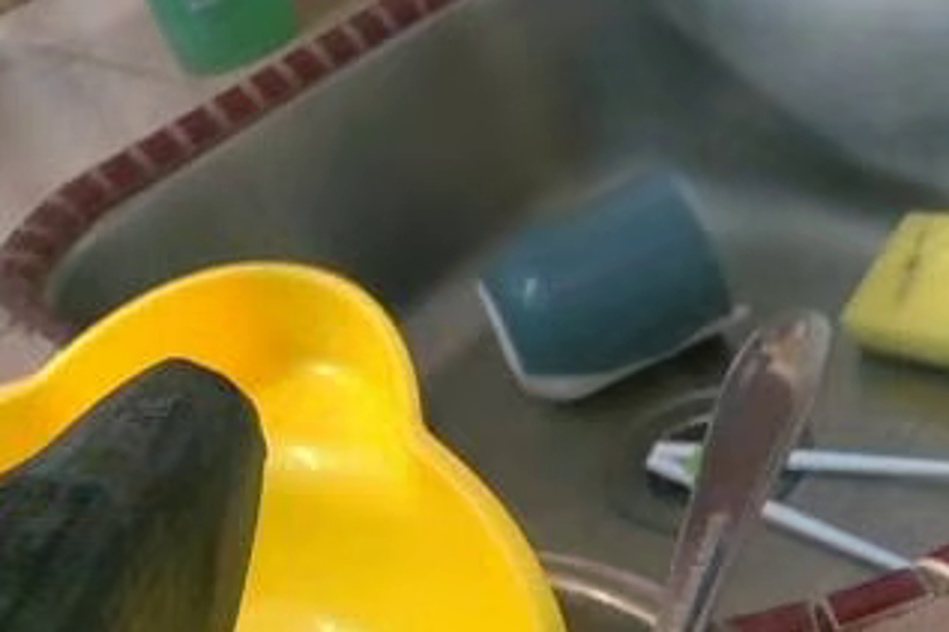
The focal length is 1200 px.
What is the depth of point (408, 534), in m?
0.16
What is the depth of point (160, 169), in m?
0.51
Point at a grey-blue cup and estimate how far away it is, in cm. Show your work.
Location: (606, 286)
Edges: (500, 338), (708, 239)
Size in the image = sqrt((708 - 500)^2 + (338 - 239)^2) = 230 px
Physical size: about 9.6 cm
Depth = focal length * physical size / size in the image = 1200 * 9.6 / 230 = 50.1 cm
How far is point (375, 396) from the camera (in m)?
0.17
